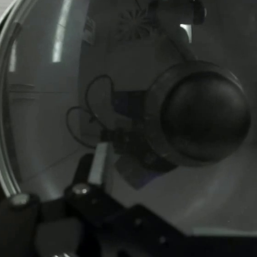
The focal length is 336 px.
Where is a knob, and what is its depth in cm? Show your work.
Position in the image: (205, 117)
Edges: (176, 147), (236, 87)
Size in pixels = √((236 − 176)² + (147 − 87)²) = 85 px
True size ≈ 4.6 cm
Depth = focal length × true size / size in pixels = 336 × 4.6 / 85 = 18.2 cm
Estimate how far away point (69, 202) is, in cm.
11.0
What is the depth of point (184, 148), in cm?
18.0
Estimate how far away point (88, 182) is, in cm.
11.9
